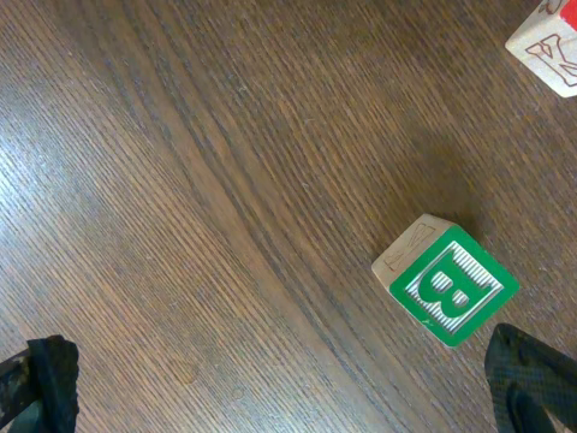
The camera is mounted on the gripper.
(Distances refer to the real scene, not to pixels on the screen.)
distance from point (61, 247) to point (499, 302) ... 8.0 in.
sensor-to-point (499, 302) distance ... 6.3 in.
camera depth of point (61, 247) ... 7.5 in.
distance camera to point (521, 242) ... 7.3 in.
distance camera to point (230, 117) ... 7.1 in.
